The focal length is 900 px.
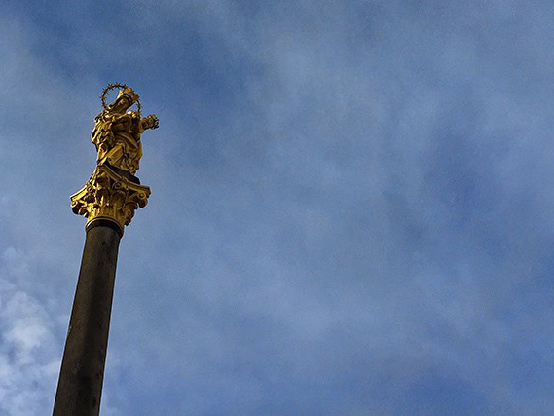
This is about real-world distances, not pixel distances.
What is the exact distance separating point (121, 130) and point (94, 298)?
262 inches

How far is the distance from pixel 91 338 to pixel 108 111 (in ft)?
29.1

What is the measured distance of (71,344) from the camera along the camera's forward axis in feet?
67.5

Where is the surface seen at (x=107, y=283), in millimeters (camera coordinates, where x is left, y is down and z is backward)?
(4123, 1848, -22057)

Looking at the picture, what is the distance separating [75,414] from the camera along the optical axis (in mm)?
19027

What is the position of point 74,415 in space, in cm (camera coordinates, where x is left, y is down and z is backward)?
(424, 434, -1900)

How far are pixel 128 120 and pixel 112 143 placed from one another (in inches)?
49.7

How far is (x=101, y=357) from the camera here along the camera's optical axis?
2056 centimetres

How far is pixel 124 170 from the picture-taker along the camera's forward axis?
83.8ft

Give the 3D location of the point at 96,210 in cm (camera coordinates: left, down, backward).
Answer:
(478, 8, -2405)

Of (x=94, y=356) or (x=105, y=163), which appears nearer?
(x=94, y=356)

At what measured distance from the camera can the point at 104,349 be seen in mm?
20789

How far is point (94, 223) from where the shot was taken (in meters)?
23.7

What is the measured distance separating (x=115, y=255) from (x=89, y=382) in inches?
163

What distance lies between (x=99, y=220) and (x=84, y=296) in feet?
9.21

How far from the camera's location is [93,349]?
20.5 metres

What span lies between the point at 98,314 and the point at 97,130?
7.25 metres

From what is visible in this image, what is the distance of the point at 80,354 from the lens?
20248 mm

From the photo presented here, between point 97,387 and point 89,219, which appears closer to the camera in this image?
point 97,387

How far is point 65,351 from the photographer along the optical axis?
2063 centimetres

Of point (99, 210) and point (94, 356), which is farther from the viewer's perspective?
point (99, 210)
